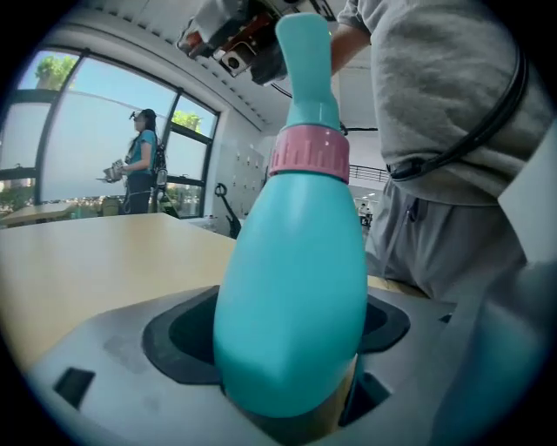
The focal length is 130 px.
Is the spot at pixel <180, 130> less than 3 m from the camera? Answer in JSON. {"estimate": true}
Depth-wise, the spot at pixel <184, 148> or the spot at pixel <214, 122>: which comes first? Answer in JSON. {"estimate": "spot at pixel <184, 148>"}
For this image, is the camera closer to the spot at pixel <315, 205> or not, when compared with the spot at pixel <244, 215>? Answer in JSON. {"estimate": true}
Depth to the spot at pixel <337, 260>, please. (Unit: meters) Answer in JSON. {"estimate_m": 0.05}
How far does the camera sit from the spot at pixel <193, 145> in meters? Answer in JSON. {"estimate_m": 1.74}
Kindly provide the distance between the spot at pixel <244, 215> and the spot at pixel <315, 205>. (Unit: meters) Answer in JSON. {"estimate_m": 2.51}
